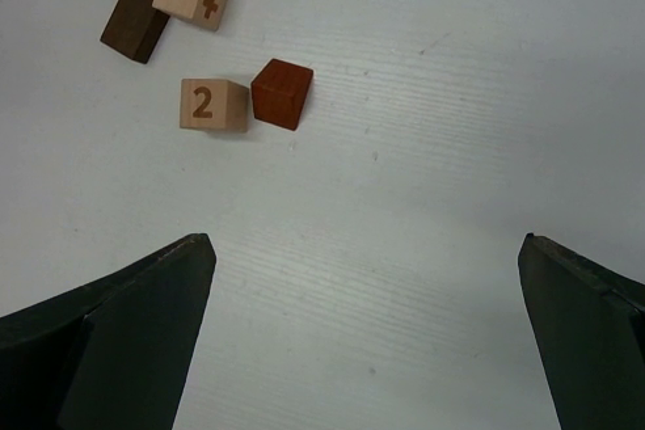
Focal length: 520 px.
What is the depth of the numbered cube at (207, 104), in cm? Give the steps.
Physical size ≈ 3.9 cm
Edge pixels: (182, 103), (247, 106)
Size in pixels = √((247 - 182)² + (106 - 103)²) = 65 px
Distance = focal length × physical size / size in pixels = 520 × 3.9 / 65 = 31.2 cm
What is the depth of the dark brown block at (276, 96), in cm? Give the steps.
Physical size ≈ 3.8 cm
Edge pixels: (269, 122), (287, 63)
Size in pixels = √((287 - 269)² + (122 - 63)²) = 62 px
Distance = focal length × physical size / size in pixels = 520 × 3.8 / 62 = 31.9 cm
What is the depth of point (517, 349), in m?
0.298
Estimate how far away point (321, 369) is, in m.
0.322
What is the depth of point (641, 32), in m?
0.282
